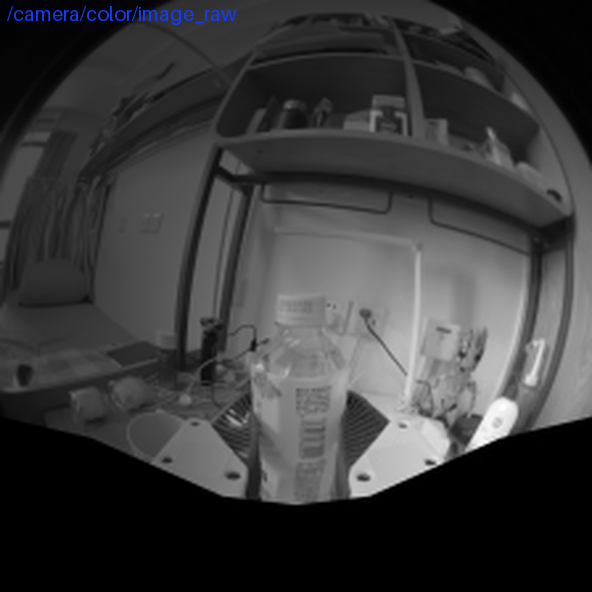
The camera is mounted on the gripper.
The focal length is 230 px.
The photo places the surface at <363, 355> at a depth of 21 inches.
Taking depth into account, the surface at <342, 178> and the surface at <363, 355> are 16 inches apart.
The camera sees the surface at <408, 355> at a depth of 20 inches.
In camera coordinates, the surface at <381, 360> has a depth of 21 inches.
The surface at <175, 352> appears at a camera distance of 16 inches.
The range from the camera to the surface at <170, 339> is 15 inches.
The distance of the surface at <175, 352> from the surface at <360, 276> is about 17 inches.
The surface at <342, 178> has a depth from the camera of 17 inches.
